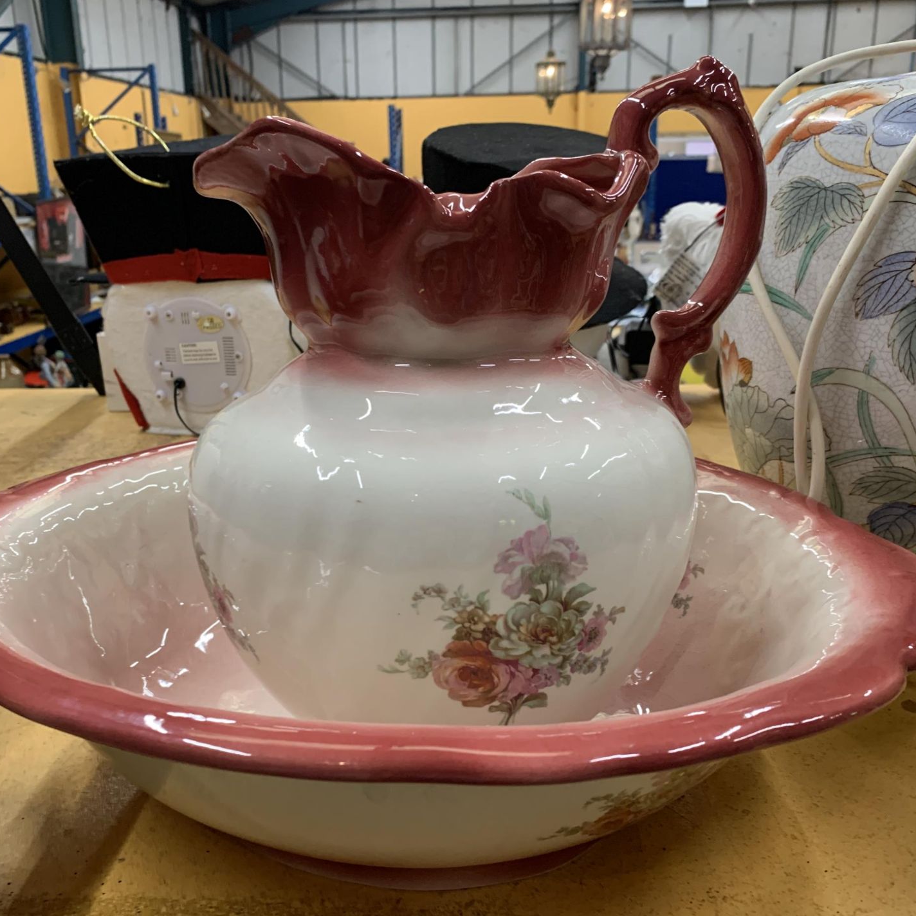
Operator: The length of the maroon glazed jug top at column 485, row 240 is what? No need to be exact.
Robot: 21 centimetres
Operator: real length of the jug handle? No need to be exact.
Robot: 15 centimetres
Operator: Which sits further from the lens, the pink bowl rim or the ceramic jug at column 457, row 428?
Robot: the ceramic jug
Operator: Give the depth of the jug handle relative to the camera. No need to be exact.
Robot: 51 centimetres
